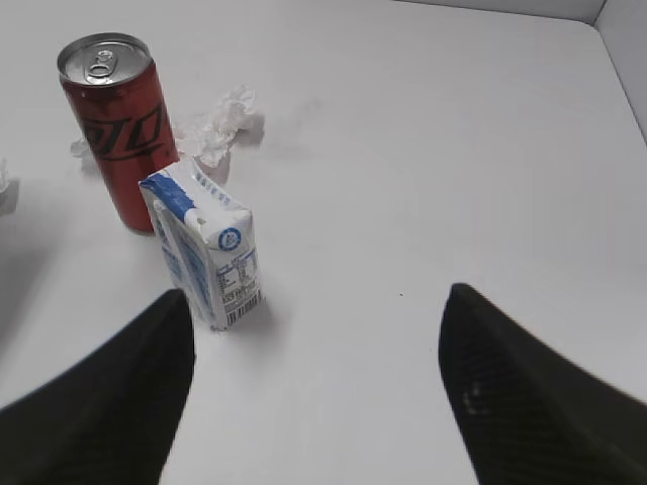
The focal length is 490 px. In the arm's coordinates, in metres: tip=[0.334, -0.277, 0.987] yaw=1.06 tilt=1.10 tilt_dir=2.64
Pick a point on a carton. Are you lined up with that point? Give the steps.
Carton: pixel (203, 244)
Spot straight below the gripper: below the image
Offset right in the image: about -0.060 m
Offset up in the image: about 0.101 m
Image right, in the arm's axes = (cos(yaw), sin(yaw)) = (cos(1.06), sin(1.06)) = (0.489, 0.872)
Image up, in the arm's axes = (-sin(yaw), cos(yaw)) = (-0.872, 0.489)
Move = offset right * image right + offset up * image up = -0.060 * (0.489, 0.872) + 0.101 * (-0.872, 0.489) = (-0.117, -0.003) m
New position = tip + move = (0.334, -0.277) + (-0.117, -0.003) = (0.217, -0.280) m
Length of the move = sqrt((-0.117)^2 + (-0.003)^2) = 0.117 m
Lined up (within 0.02 m)? 0.117 >= 0.02, so no
